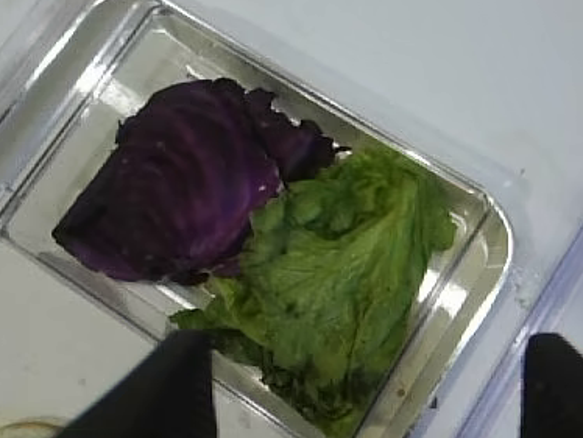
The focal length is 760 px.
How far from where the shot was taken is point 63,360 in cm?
39.9

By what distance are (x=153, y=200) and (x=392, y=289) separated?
12.0 centimetres

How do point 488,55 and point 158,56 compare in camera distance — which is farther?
point 158,56

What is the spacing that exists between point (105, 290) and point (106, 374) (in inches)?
1.64

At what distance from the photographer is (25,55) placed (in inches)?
17.29

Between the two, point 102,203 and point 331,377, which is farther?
point 102,203

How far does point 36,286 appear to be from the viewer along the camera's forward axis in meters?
0.410

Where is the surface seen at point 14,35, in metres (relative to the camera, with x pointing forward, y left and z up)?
(0.443, 0.154, 0.104)

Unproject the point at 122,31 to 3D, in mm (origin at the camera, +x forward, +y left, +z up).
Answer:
(429, 93, 104)

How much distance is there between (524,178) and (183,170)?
170 millimetres

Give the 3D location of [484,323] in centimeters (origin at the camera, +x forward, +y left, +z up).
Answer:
(36.7, -9.4, -5.1)

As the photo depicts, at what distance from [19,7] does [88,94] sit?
0.071m

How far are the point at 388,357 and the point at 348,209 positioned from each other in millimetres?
71

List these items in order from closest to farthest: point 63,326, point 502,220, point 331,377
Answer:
point 331,377 < point 502,220 < point 63,326

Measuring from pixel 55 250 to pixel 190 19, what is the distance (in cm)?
13.9

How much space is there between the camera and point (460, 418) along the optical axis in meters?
0.361

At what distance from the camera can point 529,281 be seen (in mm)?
368

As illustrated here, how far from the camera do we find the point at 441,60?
0.398 metres

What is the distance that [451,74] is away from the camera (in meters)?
0.395

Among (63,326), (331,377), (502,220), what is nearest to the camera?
(331,377)

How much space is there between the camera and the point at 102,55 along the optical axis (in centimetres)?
42.8

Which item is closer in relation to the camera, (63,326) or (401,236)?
(401,236)

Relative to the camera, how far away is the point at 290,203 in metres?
0.357
